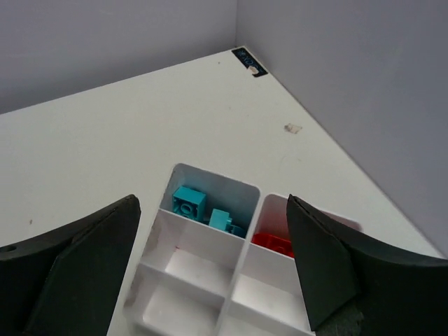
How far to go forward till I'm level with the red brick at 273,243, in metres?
0.052 metres

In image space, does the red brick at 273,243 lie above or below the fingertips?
below

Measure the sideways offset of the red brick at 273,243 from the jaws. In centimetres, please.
6.2 centimetres right

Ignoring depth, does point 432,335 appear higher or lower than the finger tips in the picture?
lower

